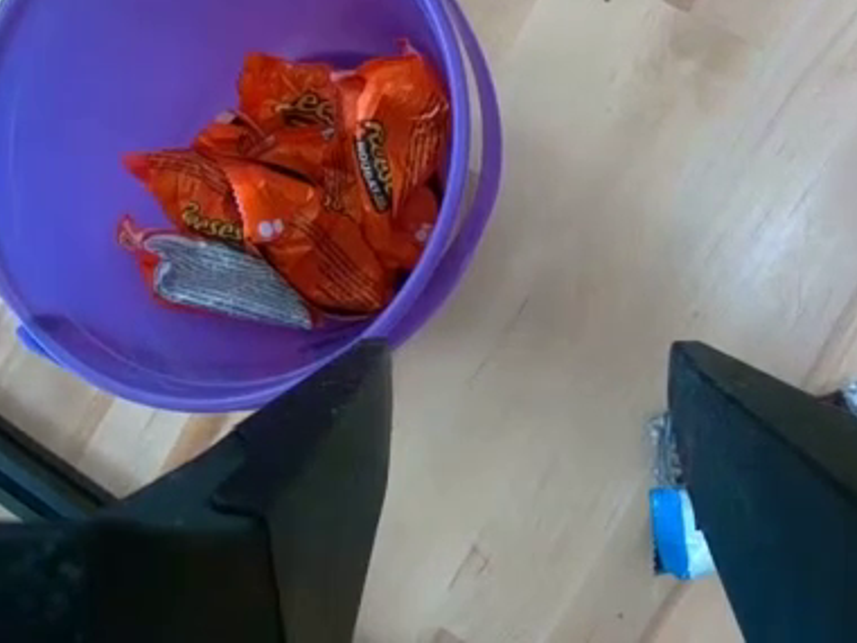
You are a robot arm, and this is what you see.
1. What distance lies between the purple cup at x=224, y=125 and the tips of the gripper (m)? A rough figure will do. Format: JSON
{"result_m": 0.22}
